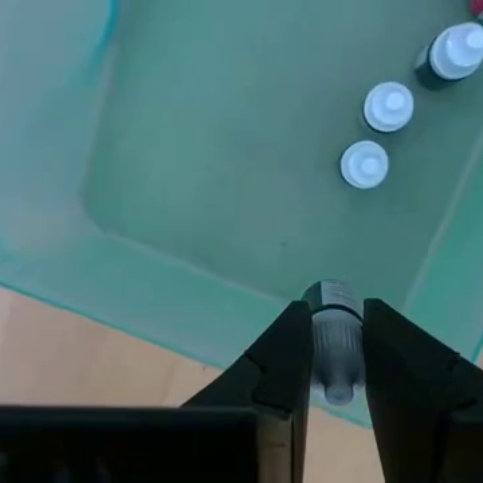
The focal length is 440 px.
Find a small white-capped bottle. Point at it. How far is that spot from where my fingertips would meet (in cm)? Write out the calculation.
Where the fingertips would meet: pixel (321, 323), depth ~ 11.0 cm
Small white-capped bottle: pixel (452, 58), depth ~ 14.8 cm
Ahead = object depth - fingertip depth = 14.8 - 11.0 = 3.8 cm
Right of the fingertips ~ 4.8 cm
Down from the fingertips ~ -8.4 cm
Distance = sqrt(ahead**2 + right**2 + down**2) = sqrt(3.8**2 + 4.8**2 + (-8.4)**2) = 10.4 cm
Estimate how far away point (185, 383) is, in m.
0.228
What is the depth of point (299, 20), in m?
0.188
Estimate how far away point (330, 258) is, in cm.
20.8
